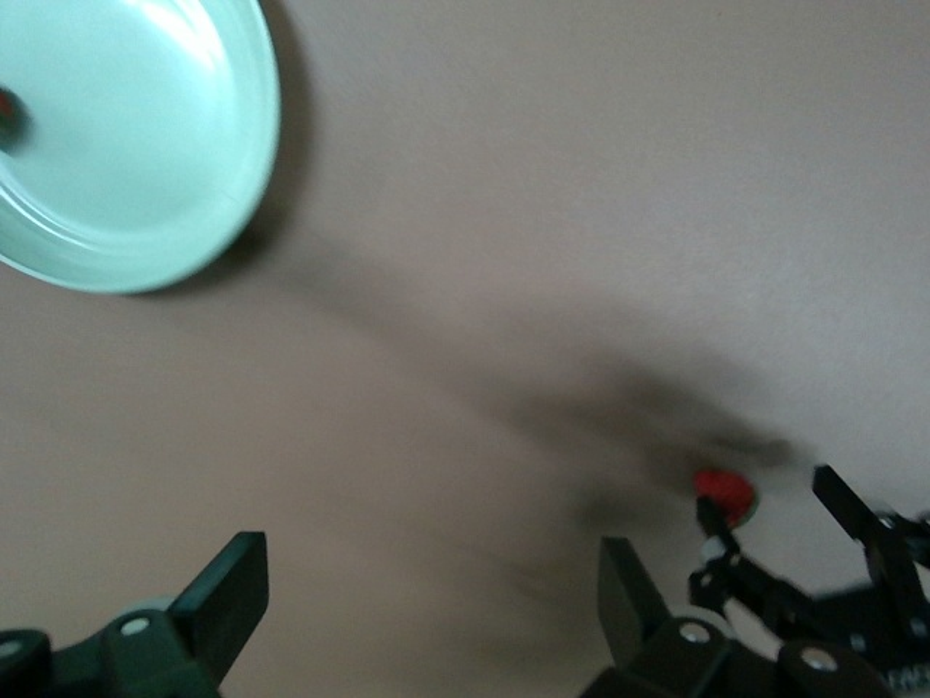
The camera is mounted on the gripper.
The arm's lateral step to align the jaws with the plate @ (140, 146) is 161 millimeters to the left.
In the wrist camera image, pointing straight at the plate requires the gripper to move up.
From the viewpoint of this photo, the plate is 289 millimeters away.
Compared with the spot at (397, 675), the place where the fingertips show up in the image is higher.
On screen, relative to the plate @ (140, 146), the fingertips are lower.
